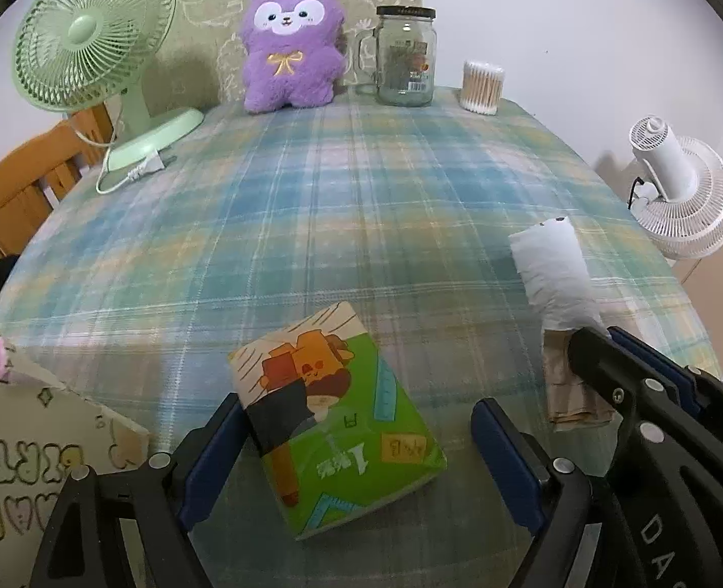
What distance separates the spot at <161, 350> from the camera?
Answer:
approximately 13.3 cm
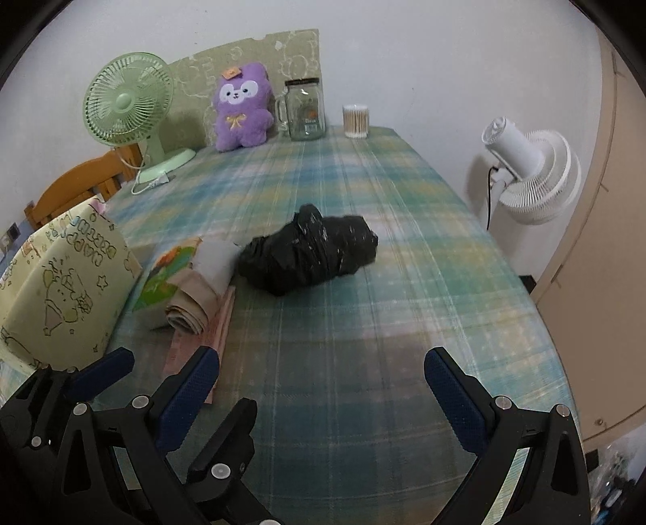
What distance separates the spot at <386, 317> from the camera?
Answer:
approximately 15.9 cm
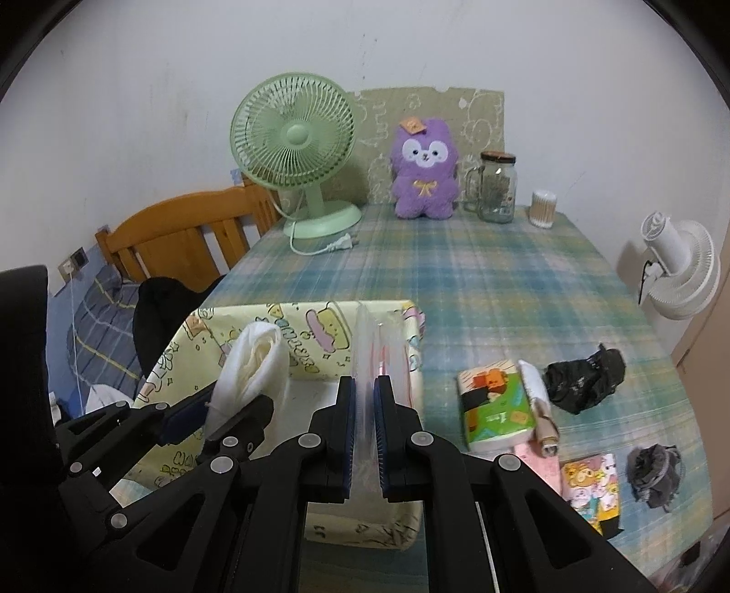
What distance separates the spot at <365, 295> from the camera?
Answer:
approximately 36.9 cm
